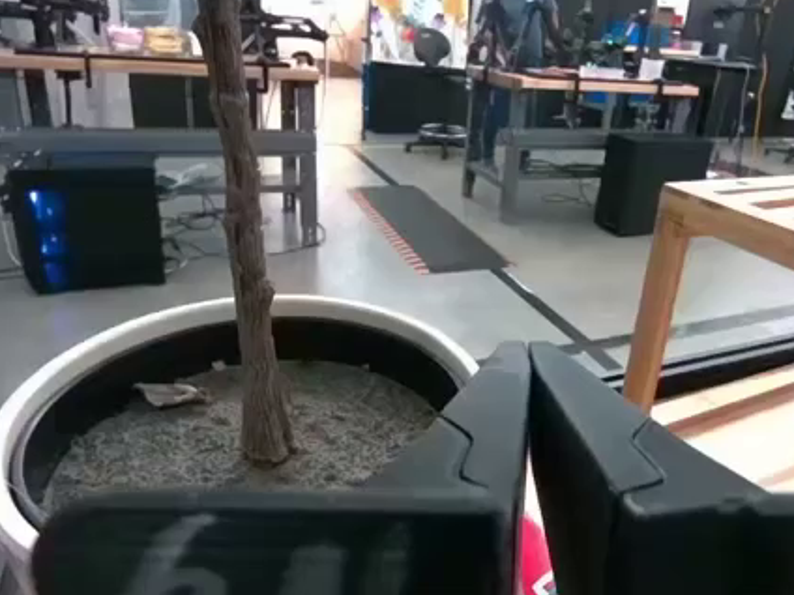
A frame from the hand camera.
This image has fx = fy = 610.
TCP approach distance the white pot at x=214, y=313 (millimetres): 182
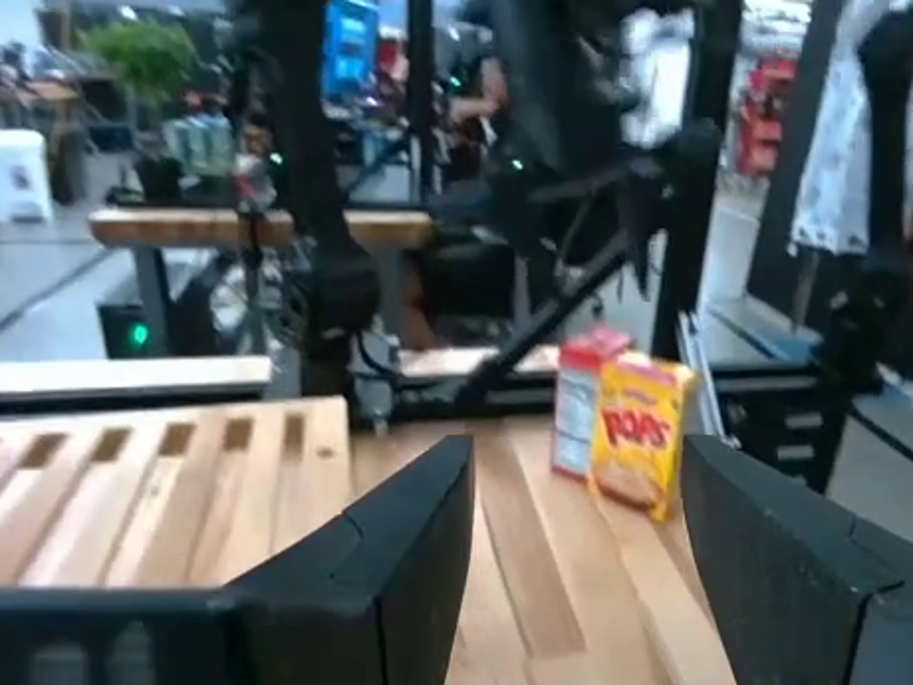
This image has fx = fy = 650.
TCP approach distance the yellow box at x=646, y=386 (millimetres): 373
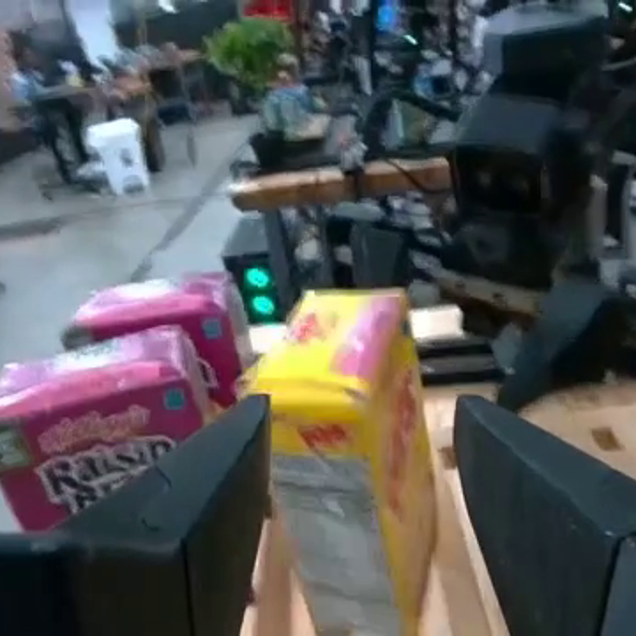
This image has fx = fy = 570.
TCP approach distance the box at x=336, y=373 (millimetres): 54
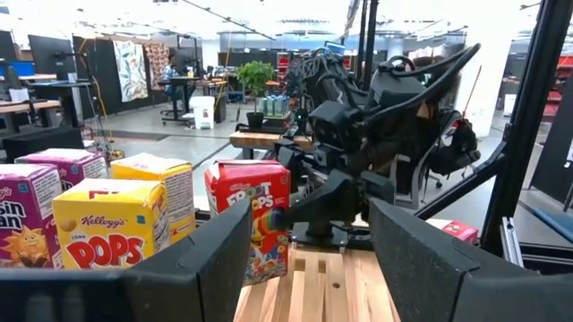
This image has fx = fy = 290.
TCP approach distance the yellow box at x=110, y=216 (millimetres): 96
